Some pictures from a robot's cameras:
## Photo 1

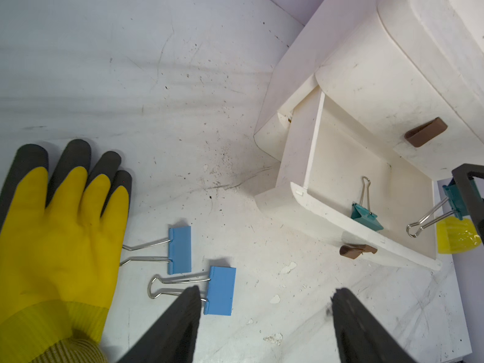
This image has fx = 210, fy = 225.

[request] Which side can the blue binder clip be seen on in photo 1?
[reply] right
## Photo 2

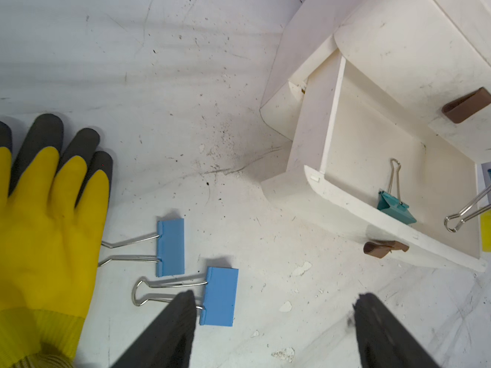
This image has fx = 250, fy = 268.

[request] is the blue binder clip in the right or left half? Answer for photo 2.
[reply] right
